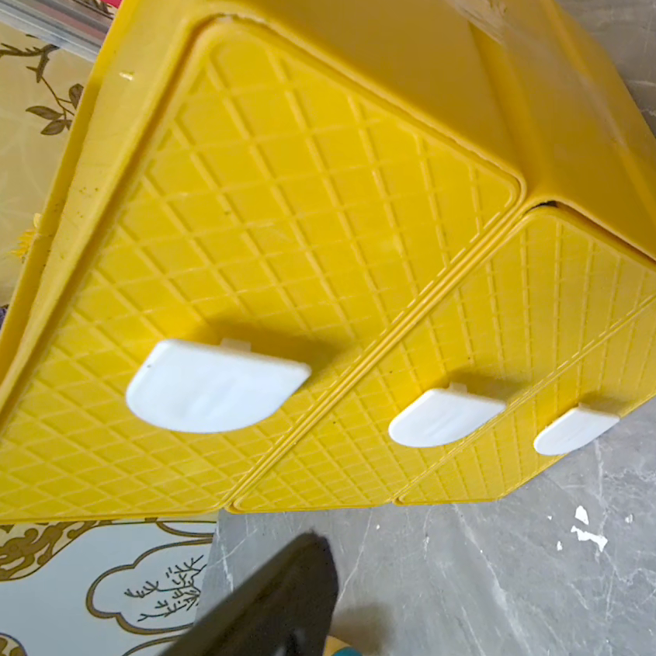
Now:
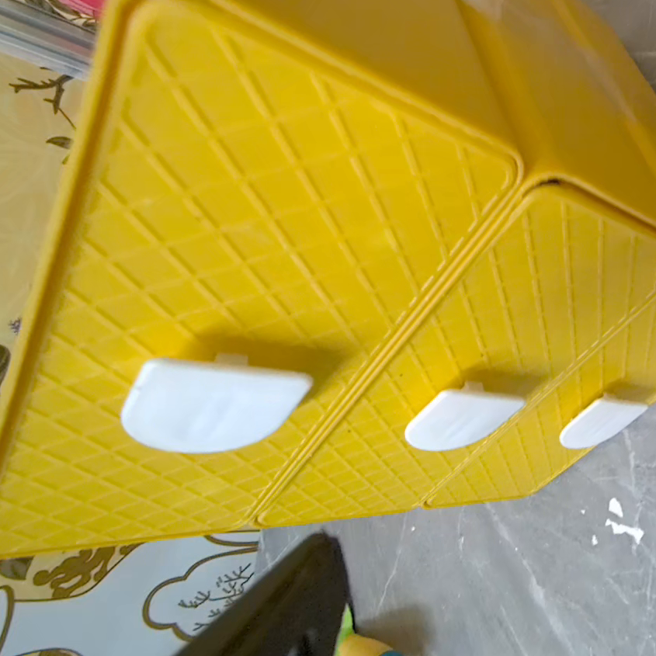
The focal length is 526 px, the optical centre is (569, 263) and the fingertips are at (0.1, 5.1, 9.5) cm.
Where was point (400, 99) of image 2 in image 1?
[424, 123]
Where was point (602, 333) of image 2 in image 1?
[582, 345]
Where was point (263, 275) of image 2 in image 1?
[277, 269]
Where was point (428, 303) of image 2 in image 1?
[425, 306]
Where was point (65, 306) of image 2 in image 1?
[90, 284]
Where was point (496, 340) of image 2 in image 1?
[484, 345]
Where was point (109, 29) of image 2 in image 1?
[177, 43]
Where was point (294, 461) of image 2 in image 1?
[278, 448]
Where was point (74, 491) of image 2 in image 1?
[64, 462]
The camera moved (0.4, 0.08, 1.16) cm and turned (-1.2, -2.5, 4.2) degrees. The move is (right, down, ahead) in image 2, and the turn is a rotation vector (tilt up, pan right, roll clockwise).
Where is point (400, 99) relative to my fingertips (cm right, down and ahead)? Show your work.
In image 1: (424, 123)
Lens distortion: small
Without the rotation = (424, 123) rotated by (1.2, 2.5, -4.2) degrees = (438, 123)
Shift in x = 438 - 400 = 38 px
Pixels from centre = 438 - 569 = -131 px
Depth = (focal length * move right - pixels from centre * move ahead) / shift = (526 * 0.4 - (-131) * 1.16) / 38 = (210.4 - (-151.96)) / 38 = 362.36 / 38 = 9.5 cm
Right of the camera ≈ -3.1 cm
Down from the camera ≈ -2.8 cm
Offset = (right, down, depth) - fingertips = (-3.1, -2.8, 9.5) - (0.1, 5.1, 9.5) = (-3.2, -7.9, 0.0) cm
If I closed now, would that point be between the fingertips? no
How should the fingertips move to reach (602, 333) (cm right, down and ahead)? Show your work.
In image 1: (582, 345)
Lens distortion: small
Without the rotation = (582, 345) rotated by (1.2, 2.5, -4.2) degrees = (610, 332)
Shift in x = 610 - 602 = 8 px, too small to triangulate
Depth ≈ 18.3 cm
Right of the camera = (x - centre x) * depth / focal length = (602 - 569) * 18.3 / 526 = 1.1 cm
Down from the camera = (y - centre y) * depth / focal length = (333 - 263) * 18.3 / 526 = 2.4 cm
Offset = (right, down, depth) - fingertips = (1.1, 2.4, 18.3) - (0.1, 5.1, 9.5) = (1.0, -2.7, 8.8) cm
If I closed now, would that point be between the fingertips? no
